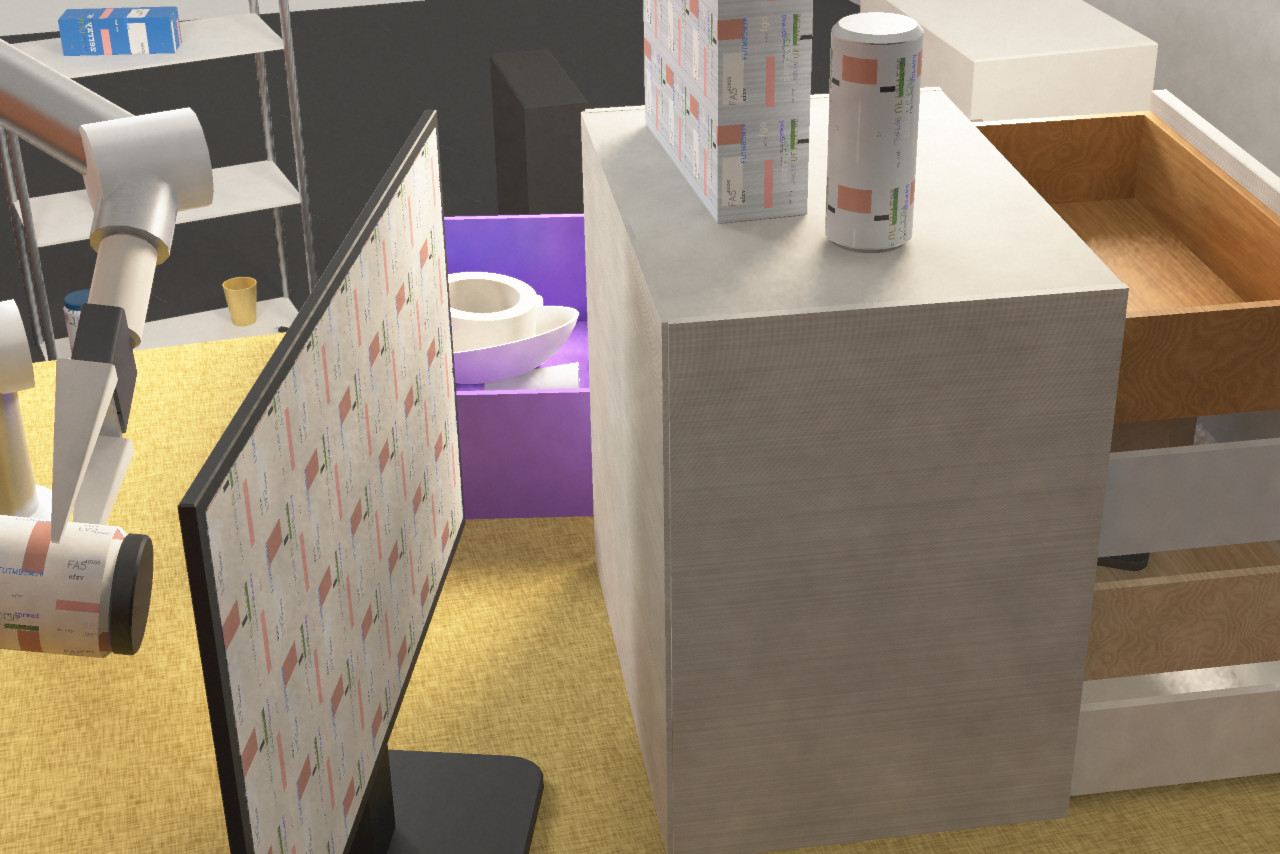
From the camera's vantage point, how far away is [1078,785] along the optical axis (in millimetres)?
1262

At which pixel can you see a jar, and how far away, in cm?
[73,588], 119.4 cm

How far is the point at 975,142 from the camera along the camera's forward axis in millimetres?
1296

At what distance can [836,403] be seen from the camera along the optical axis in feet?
3.547

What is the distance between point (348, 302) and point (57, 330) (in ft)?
10.088

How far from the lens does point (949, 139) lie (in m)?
1.303

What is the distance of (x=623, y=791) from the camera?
128.8 cm

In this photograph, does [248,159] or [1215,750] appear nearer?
[1215,750]

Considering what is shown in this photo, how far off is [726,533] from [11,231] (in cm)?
367.6

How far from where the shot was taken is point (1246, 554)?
126.4 cm

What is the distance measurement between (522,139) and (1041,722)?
8.803ft

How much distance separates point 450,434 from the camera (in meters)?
1.333

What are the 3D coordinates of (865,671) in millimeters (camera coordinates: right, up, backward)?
(141, -153, -1174)

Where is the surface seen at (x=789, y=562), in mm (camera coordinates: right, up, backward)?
(90, -81, -1128)

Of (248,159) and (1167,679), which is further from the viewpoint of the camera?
(248,159)

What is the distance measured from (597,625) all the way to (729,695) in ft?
1.027

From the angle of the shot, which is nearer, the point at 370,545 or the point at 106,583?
the point at 370,545

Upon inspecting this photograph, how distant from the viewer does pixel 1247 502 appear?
117.4 cm
